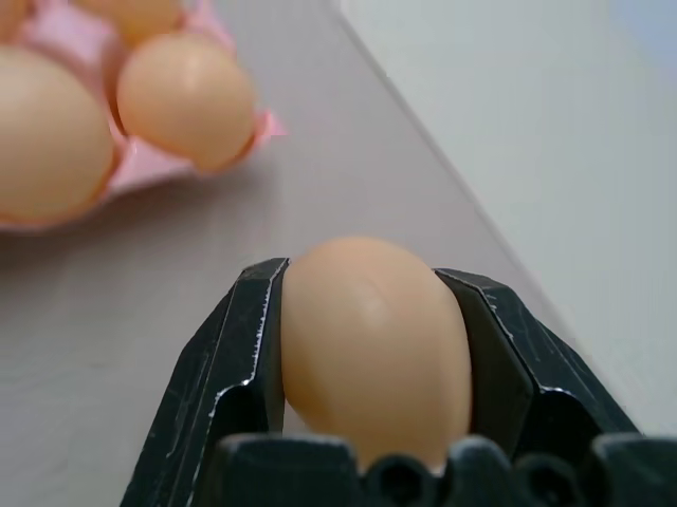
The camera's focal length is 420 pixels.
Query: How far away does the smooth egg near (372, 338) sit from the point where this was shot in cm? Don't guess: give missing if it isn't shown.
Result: about 7.2 cm
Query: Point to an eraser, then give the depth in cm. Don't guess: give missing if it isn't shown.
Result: missing
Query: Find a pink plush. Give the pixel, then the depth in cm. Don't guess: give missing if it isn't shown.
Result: missing
